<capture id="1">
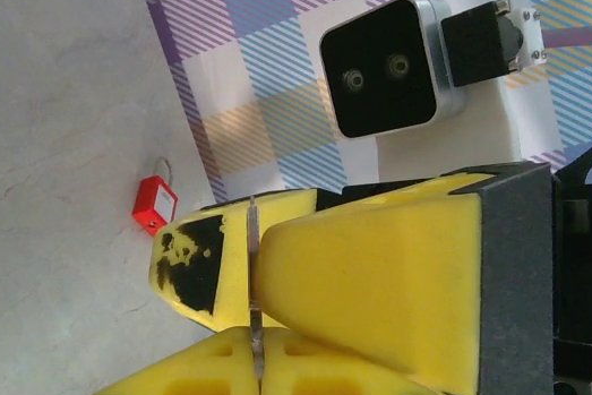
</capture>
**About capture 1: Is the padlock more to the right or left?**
left

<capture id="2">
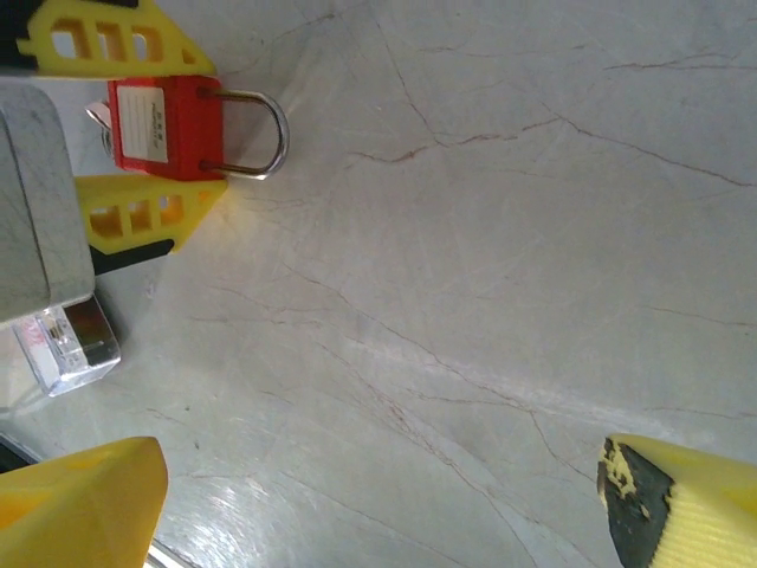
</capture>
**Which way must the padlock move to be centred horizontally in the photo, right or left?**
right

